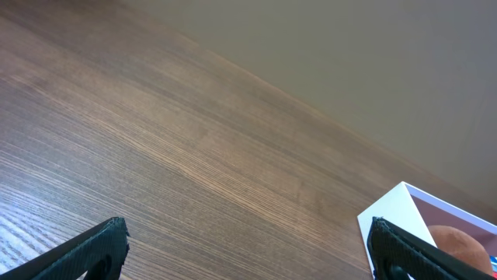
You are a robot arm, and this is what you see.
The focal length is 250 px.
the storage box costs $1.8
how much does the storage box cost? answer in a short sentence the storage box costs $1.8.
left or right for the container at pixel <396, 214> right
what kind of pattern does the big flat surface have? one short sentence it has a streaky wood grain pattern.
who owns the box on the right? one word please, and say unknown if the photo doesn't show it unknown
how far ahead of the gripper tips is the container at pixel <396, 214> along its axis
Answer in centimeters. 17.4 cm
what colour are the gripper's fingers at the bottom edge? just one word black
